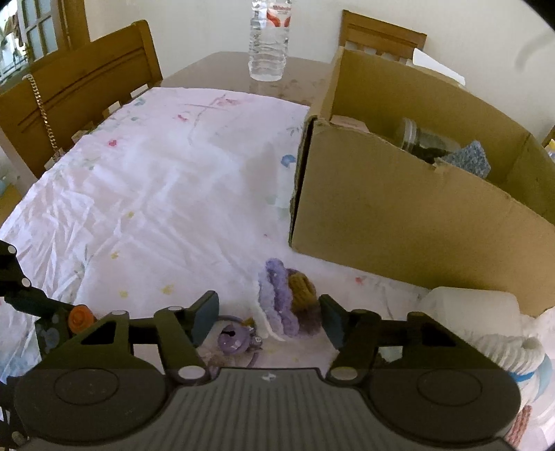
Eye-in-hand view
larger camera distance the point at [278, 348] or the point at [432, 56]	The point at [432, 56]
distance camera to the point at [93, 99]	34.4 cm
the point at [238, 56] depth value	48.7 cm
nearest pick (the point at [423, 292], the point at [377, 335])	The point at [377, 335]
